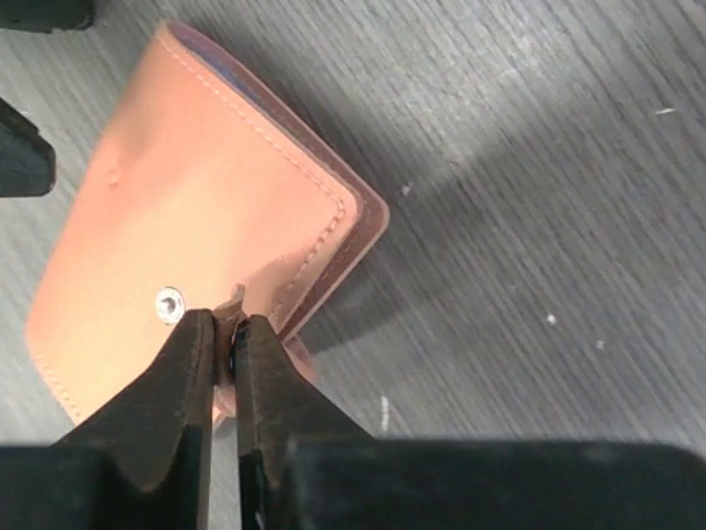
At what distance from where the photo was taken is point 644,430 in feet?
0.58

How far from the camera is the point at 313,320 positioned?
194 millimetres

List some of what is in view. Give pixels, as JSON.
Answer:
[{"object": "metal snap", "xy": [170, 305]}]

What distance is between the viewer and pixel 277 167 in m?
0.15

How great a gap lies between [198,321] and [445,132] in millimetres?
75

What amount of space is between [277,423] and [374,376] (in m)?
0.11

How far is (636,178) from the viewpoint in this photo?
0.527 feet

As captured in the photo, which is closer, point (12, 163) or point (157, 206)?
point (12, 163)

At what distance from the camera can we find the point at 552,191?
0.546 feet

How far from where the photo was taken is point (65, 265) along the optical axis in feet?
0.63

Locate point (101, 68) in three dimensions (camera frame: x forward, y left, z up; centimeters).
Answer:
(19.3, 7.2, 5.6)

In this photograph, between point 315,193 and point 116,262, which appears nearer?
point 315,193

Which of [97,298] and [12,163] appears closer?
[12,163]

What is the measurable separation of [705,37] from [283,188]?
3.45 inches

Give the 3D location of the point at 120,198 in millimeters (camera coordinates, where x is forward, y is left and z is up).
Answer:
(179, 61, 17)

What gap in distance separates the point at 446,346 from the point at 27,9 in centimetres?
14.2

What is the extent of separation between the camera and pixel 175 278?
17.0cm

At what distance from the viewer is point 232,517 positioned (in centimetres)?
22.5
